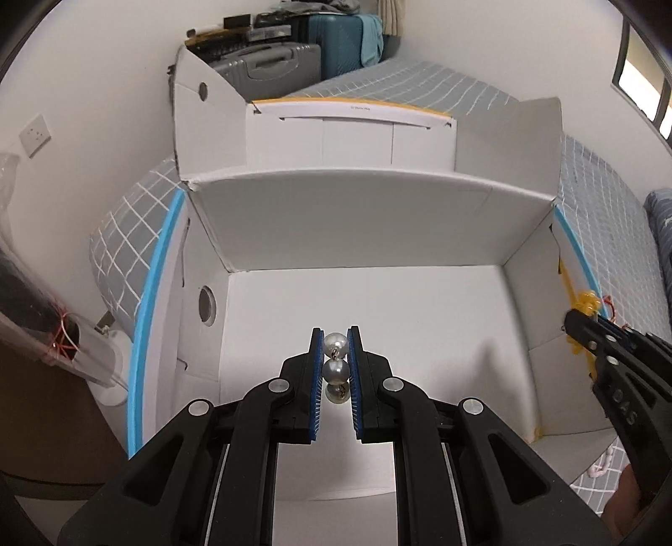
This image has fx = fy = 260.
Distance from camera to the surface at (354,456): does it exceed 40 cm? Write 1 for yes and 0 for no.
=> 0
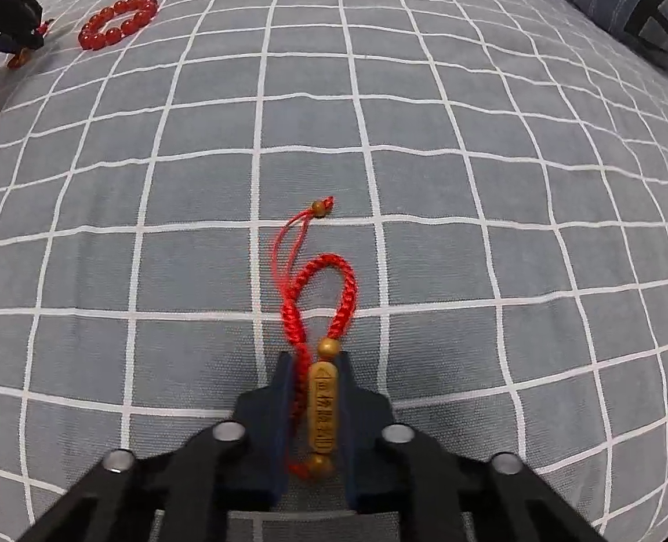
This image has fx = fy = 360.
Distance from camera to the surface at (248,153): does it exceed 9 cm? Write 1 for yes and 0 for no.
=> 1
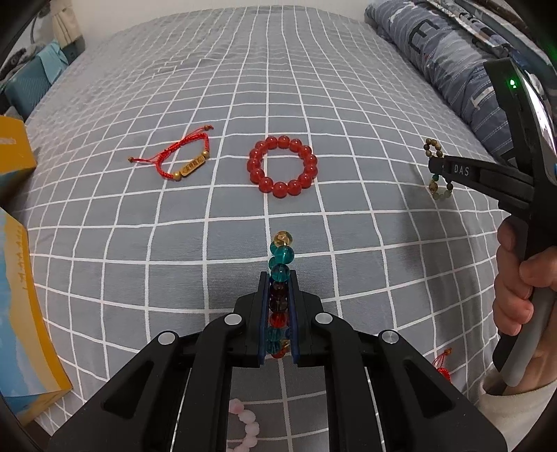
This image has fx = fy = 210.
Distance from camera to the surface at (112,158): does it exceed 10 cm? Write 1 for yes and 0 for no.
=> 1
